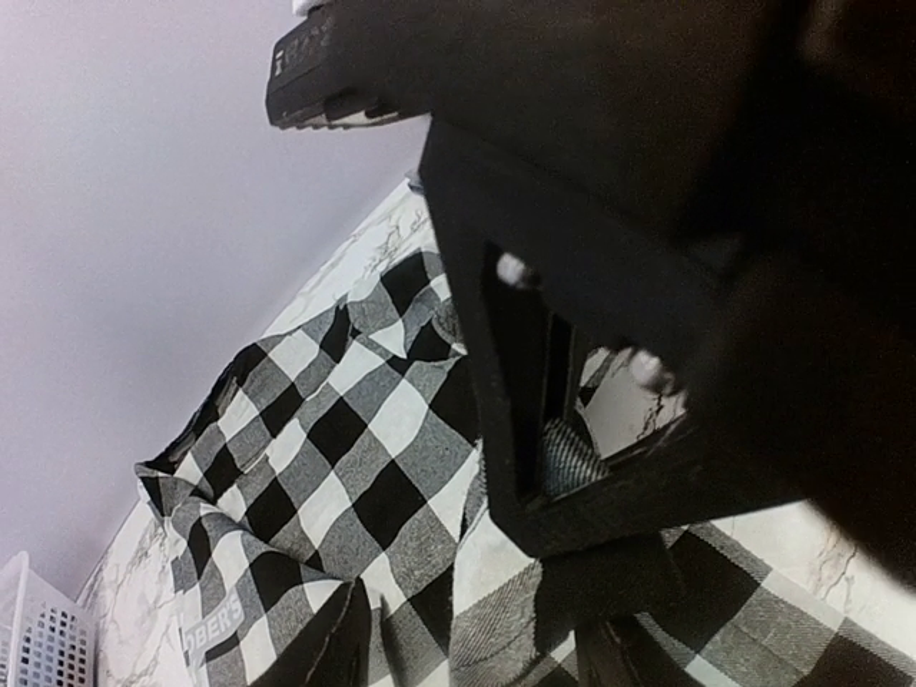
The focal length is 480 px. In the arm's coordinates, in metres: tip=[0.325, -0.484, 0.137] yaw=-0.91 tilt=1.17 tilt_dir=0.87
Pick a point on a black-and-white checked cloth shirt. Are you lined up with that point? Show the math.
Black-and-white checked cloth shirt: pixel (341, 557)
Where the gripper would land, going straight down: (496, 611)
Offset right in the image ≈ -0.146 m
Offset up in the image ≈ 0.055 m
Image right, in the arm's axes = (cos(yaw), sin(yaw)) = (cos(-0.91), sin(-0.91)) = (0.614, -0.790)
Image up, in the arm's axes = (-sin(yaw), cos(yaw)) = (0.790, 0.614)
Move = offset right * image right + offset up * image up = -0.146 * (0.614, -0.790) + 0.055 * (0.790, 0.614) = (-0.046, 0.149) m
New position = tip + move = (0.325, -0.484) + (-0.046, 0.149) = (0.279, -0.335) m
Distance to move = sqrt((-0.046)^2 + 0.149^2) = 0.156 m
Lined up (within 0.02 m)? 0.156 >= 0.02, so no
